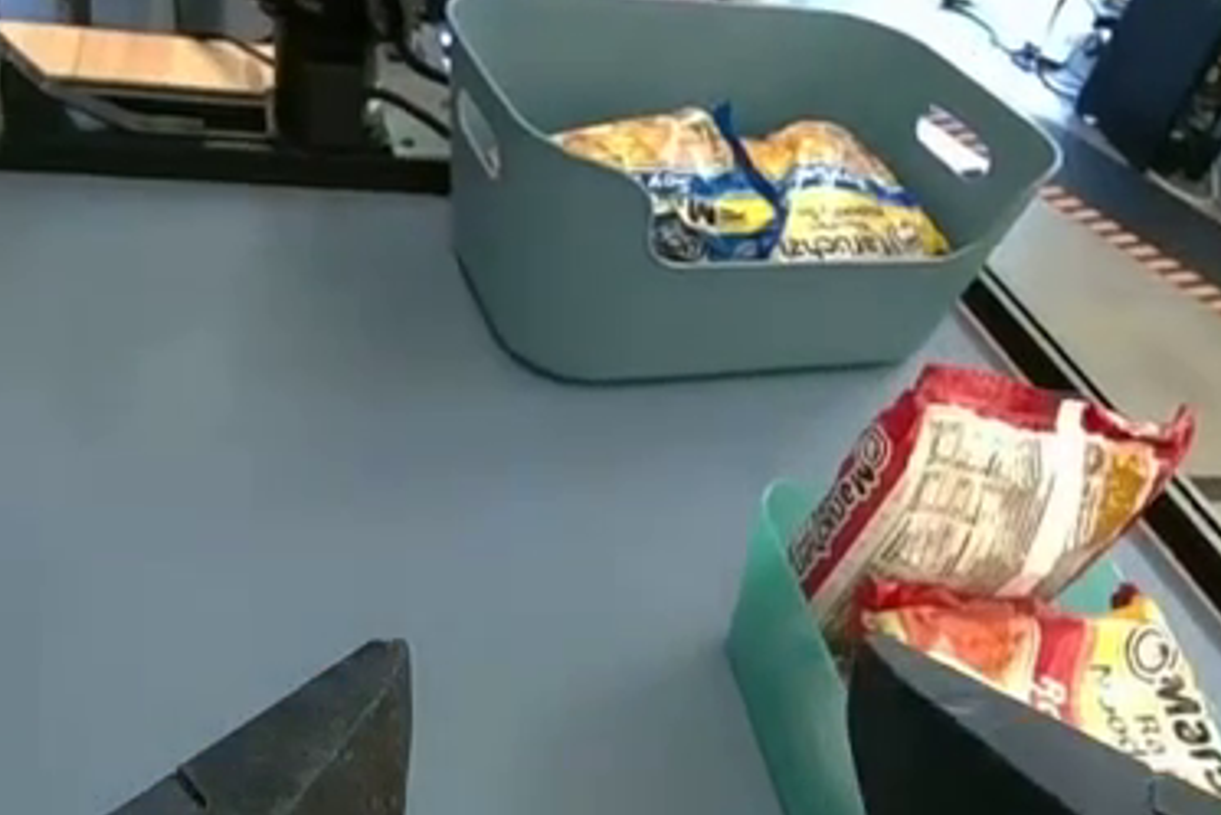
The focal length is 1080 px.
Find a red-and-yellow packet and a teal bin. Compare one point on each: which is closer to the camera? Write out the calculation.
Red-and-yellow packet: at (1098, 669), depth ≈ 32.1 cm
Teal bin: at (603, 312), depth ≈ 47.2 cm
Depths: 32.1 < 47.2
Closer: red-and-yellow packet
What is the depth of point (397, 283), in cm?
53.5
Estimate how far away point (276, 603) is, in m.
0.374
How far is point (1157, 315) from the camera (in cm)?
268.3
